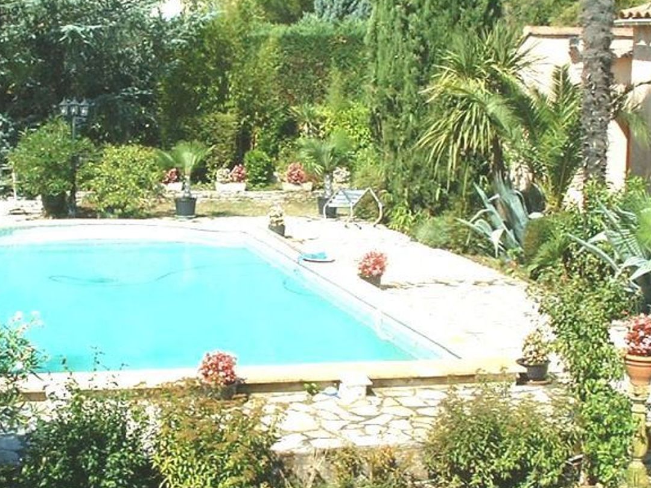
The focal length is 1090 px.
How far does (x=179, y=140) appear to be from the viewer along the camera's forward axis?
2474 cm

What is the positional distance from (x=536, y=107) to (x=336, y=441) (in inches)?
350

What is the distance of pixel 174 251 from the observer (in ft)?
60.8

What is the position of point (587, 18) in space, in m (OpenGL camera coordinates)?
(3.22, 2.78, -13.56)

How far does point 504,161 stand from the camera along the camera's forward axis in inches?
658

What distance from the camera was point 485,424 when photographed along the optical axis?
23.5 feet

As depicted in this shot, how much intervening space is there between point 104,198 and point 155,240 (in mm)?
1799

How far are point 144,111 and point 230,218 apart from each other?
547cm

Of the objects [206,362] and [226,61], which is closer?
[206,362]

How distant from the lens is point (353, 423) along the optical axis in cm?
835

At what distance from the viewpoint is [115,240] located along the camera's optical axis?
19.0 m

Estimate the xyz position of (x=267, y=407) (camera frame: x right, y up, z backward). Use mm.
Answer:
(-460, -1296, -8652)

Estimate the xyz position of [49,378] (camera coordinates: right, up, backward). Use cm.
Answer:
(-232, -113, -910)

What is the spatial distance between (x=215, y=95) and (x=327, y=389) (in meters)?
16.4

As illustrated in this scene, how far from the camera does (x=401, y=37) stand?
1861 centimetres

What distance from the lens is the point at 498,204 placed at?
1664 centimetres

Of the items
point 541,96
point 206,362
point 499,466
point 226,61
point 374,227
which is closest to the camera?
point 499,466

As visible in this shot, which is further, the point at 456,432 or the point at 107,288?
the point at 107,288

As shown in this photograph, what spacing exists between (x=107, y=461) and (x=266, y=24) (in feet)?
74.3

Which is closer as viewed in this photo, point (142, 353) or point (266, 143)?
point (142, 353)

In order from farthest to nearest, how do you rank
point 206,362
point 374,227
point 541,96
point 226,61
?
1. point 226,61
2. point 374,227
3. point 541,96
4. point 206,362

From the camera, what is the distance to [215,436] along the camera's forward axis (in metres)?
6.61

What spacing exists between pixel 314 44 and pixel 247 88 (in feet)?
7.51
